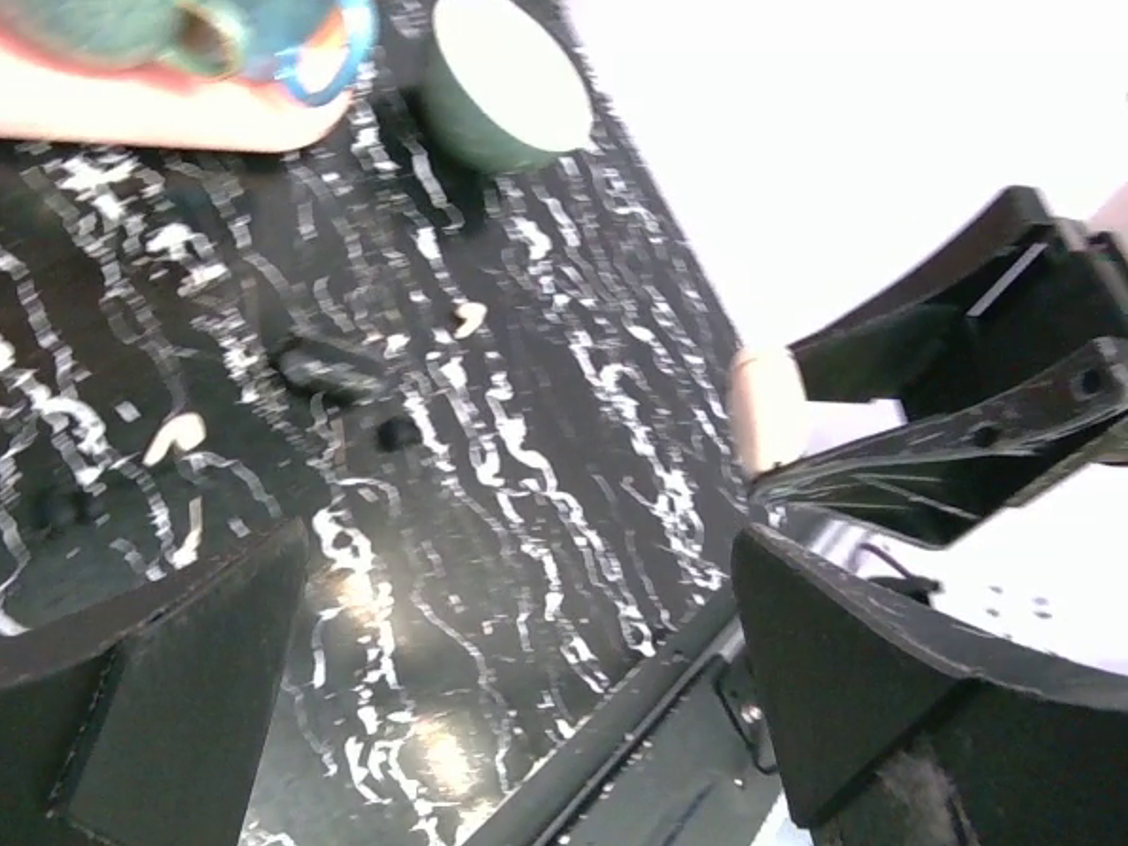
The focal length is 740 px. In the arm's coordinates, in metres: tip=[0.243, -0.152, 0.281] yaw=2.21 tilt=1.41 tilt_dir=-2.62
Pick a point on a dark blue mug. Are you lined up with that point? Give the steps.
Dark blue mug: at (284, 10)
Going straight down, the gripper lands at: (149, 702)
Error right in the picture ≈ -0.042 m (measured parallel to the ground, though from here the point appears right of the landing spot)
Error up in the picture ≈ 0.361 m
Picture right, in the arm's axes = (cos(yaw), sin(yaw)) = (cos(2.21), sin(2.21)) = (-0.597, 0.803)
Picture up, in the arm's axes = (-sin(yaw), cos(yaw)) = (-0.803, -0.597)
Move = error right × picture right + error up × picture up = -0.042 × (-0.597, 0.803) + 0.361 × (-0.803, -0.597) = (-0.265, -0.249) m
New position = tip + move = (0.243, -0.152) + (-0.265, -0.249) = (-0.022, -0.401) m
Length of the move = √((-0.265)² + (-0.249)²) = 0.364 m
Lined up (within 0.02 m)? 0.364 ≥ 0.02, so no
